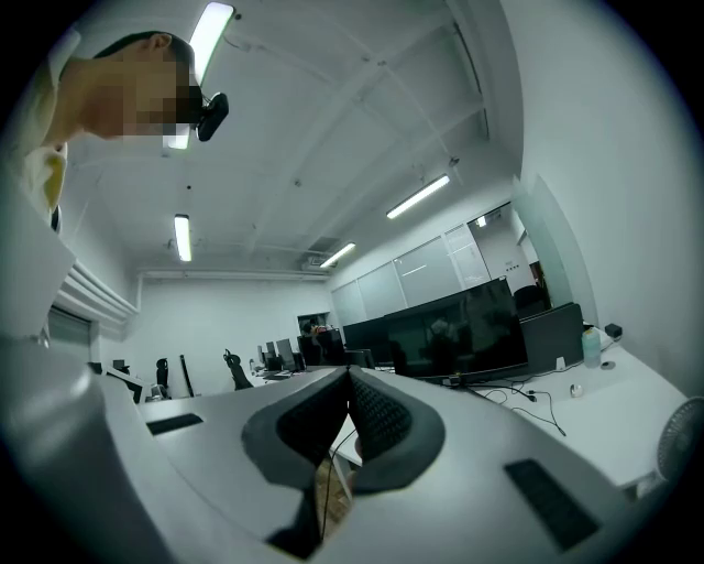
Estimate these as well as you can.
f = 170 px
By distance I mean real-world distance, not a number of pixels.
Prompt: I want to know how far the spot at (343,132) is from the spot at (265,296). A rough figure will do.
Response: about 3.7 metres

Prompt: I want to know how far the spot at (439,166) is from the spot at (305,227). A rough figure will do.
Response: about 3.1 metres

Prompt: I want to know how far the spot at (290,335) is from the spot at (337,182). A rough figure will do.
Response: about 3.6 metres

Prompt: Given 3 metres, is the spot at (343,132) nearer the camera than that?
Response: yep

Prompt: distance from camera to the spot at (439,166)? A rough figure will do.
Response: about 2.5 metres

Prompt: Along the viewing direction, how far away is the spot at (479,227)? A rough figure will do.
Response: about 2.5 metres

